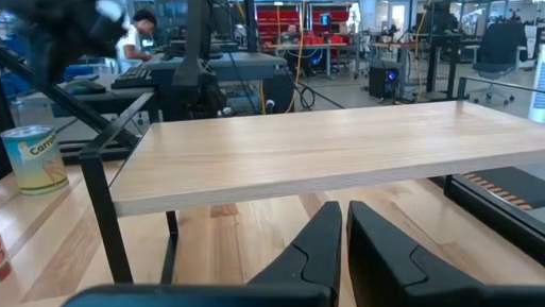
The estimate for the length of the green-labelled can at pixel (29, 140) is 4.6 in.
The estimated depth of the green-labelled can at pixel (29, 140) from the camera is 22.0 in.
